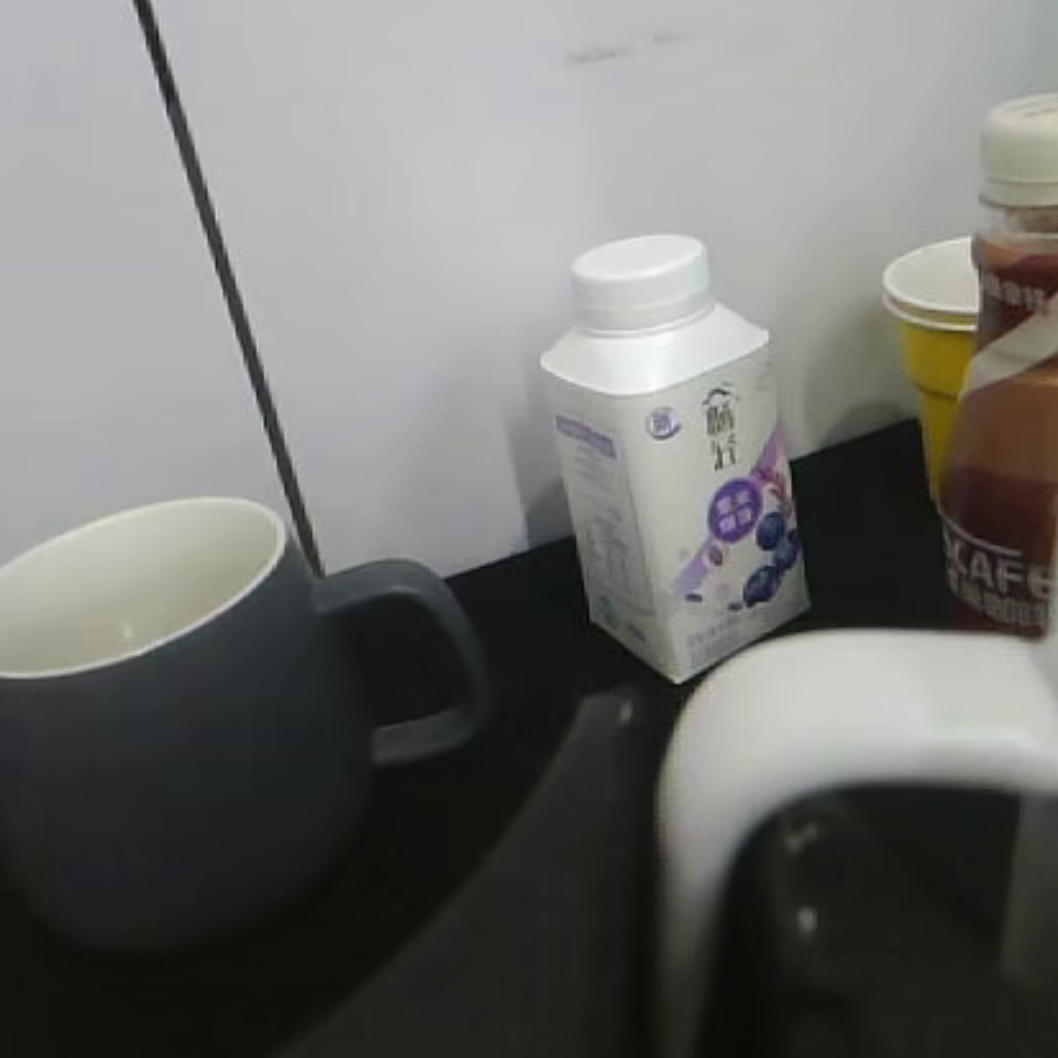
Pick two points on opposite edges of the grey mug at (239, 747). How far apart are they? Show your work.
Actual size ≈ 10.9 cm
Edge pixels: (143, 507), (298, 893)
Size in the image = √((298 - 143)² + (893 - 507)²) = 416 px
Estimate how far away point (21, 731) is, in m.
0.27
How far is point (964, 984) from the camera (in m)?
0.07
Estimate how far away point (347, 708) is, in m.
0.32
